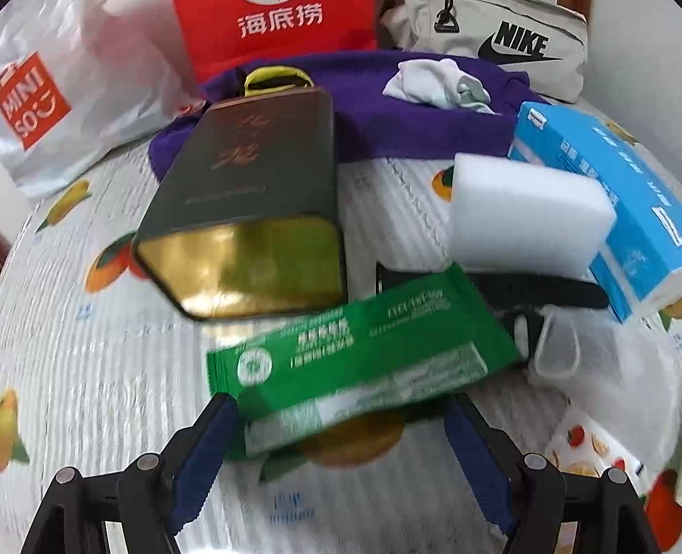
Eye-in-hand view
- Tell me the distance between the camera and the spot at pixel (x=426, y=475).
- Looking through the camera, the spot at pixel (x=426, y=475) is about 97 mm away.
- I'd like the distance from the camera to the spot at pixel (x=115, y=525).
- In this image, the depth of the spot at pixel (x=115, y=525) is roughly 80 mm.
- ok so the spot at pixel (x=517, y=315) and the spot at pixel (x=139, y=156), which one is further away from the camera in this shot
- Comparing how far the spot at pixel (x=517, y=315) and the spot at pixel (x=139, y=156) are from the camera, the farther is the spot at pixel (x=139, y=156).
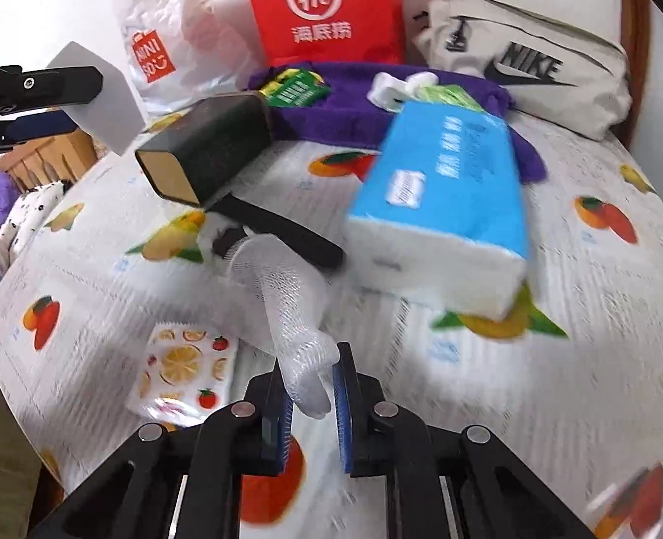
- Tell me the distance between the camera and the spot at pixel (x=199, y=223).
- Looking through the camera, the spot at pixel (x=199, y=223) is about 234 mm away.
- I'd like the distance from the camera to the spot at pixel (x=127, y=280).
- In this image, the depth of the spot at pixel (x=127, y=280) is roughly 200 mm.
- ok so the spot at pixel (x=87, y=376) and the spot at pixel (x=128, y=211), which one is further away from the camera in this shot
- Comparing how far the spot at pixel (x=87, y=376) and the spot at pixel (x=128, y=211) are from the camera, the farther is the spot at pixel (x=128, y=211).
